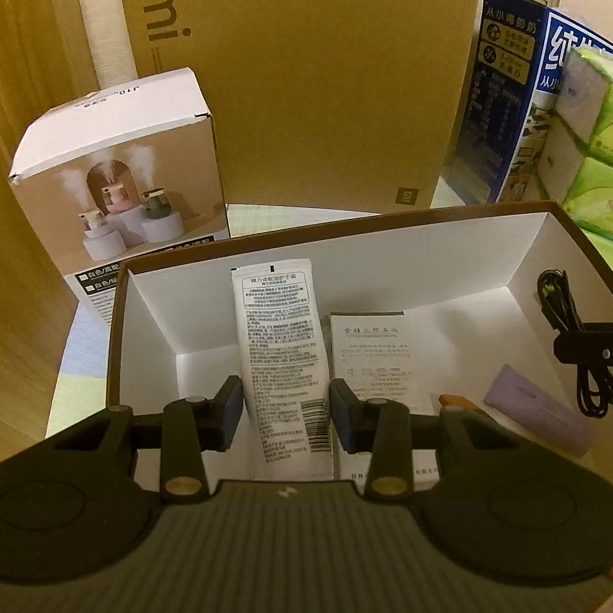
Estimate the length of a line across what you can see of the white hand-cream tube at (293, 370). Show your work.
Actual size ≈ 4.0 cm
Edges: (240, 376), (328, 367)
Apparent size = √((328 - 240)² + (376 - 367)²) = 88 px
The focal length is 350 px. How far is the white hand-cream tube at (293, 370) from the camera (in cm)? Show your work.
Depth = focal length × actual size / apparent size = 350 × 4.0 / 88 = 15.9 cm
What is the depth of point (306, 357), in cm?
16.0
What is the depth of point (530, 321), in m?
0.289
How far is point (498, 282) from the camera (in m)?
0.306
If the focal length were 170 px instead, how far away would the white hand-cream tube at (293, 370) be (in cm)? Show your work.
Depth = focal length × actual size / apparent size = 170 × 4.0 / 88 = 7.7 cm
